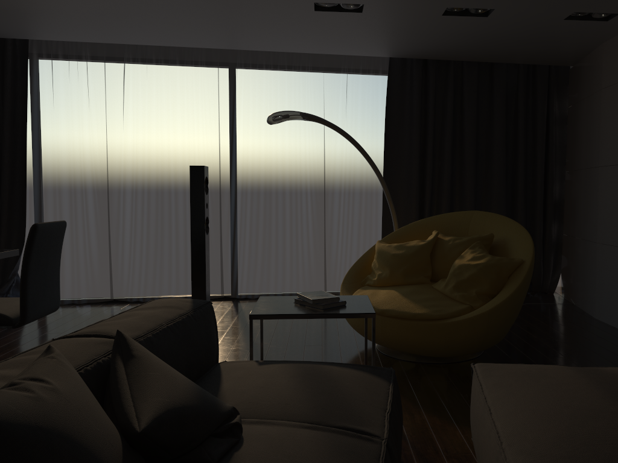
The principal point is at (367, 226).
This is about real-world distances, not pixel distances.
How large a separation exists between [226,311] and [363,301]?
2675mm

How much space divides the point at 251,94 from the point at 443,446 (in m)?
4.28

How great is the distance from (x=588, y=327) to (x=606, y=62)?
2.33 meters

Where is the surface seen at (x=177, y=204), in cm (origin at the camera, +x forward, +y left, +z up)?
(545, 195, 23)

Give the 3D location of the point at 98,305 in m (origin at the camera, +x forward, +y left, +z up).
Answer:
(5.32, 2.70, -0.80)

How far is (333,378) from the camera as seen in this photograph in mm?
2007

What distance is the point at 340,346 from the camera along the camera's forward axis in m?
3.94

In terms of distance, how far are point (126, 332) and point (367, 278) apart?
102 inches

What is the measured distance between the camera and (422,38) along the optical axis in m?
4.67

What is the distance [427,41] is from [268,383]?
12.1ft

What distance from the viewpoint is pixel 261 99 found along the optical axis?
218 inches

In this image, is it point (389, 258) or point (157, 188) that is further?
point (157, 188)

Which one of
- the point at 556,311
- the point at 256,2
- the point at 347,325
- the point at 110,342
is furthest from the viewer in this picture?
the point at 556,311

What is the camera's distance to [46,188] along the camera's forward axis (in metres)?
5.24

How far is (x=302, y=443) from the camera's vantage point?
1.47 meters

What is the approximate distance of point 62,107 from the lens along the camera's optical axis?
5241 millimetres

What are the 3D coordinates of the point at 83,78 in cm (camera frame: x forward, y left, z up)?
(524, 280, 146)

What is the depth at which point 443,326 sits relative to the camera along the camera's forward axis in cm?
330

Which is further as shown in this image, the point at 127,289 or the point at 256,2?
the point at 127,289

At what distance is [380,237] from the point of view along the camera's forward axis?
5903mm

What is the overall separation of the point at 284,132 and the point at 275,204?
776 mm

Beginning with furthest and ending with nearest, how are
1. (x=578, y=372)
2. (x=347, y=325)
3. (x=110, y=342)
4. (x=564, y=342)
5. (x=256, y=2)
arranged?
(x=347, y=325), (x=564, y=342), (x=256, y=2), (x=578, y=372), (x=110, y=342)

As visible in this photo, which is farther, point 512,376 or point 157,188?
point 157,188
